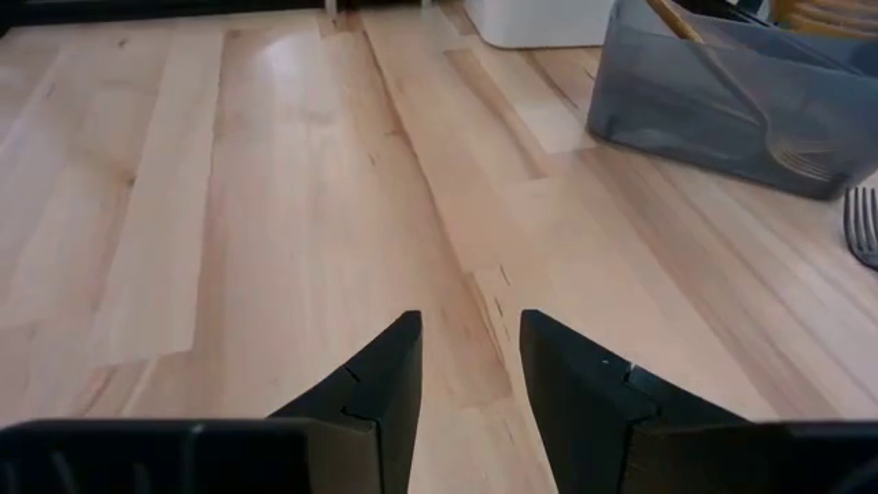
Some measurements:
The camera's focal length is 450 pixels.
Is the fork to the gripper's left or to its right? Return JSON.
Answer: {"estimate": "right"}
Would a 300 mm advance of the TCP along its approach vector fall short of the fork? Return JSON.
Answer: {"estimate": false}
